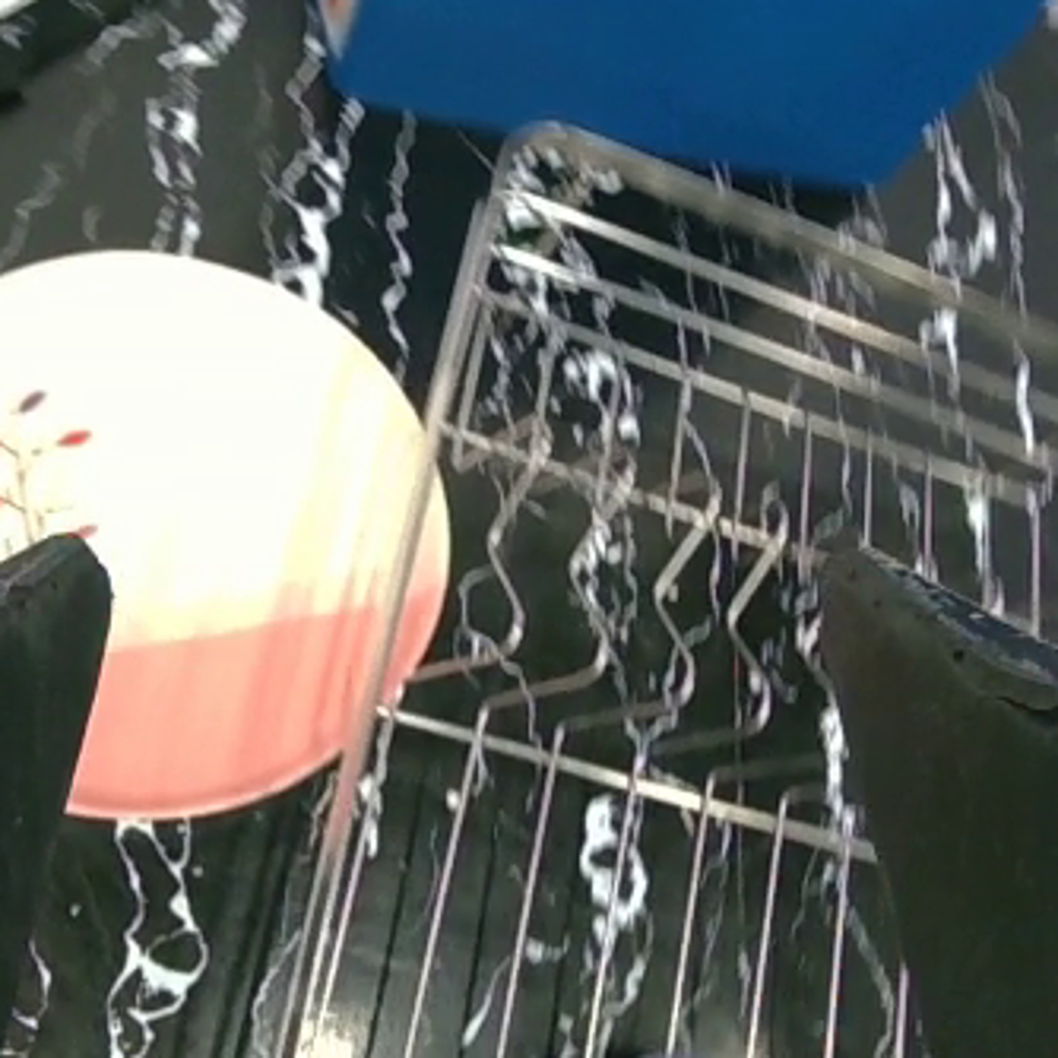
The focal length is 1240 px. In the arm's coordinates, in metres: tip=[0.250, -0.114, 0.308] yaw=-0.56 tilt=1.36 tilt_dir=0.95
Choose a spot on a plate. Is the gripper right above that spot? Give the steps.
Plate: pixel (166, 410)
Going straight down, the gripper lands at: (202, 885)
Gap right in the image: about -0.034 m
Gap up in the image: about 0.161 m
Image right, in the arm's axes = (cos(yaw), sin(yaw)) = (cos(-0.56), sin(-0.56)) = (0.847, -0.531)
Image up, in the arm's axes = (-sin(yaw), cos(yaw)) = (0.531, 0.847)
Move = gap right * image right + gap up * image up = -0.034 * (0.847, -0.531) + 0.161 * (0.531, 0.847) = (0.057, 0.154) m
New position = tip + move = (0.250, -0.114) + (0.057, 0.154) = (0.307, 0.040) m
Distance to move = sqrt(0.057^2 + 0.154^2) = 0.164 m
Lined up (within 0.02 m)? 0.164 >= 0.02, so no
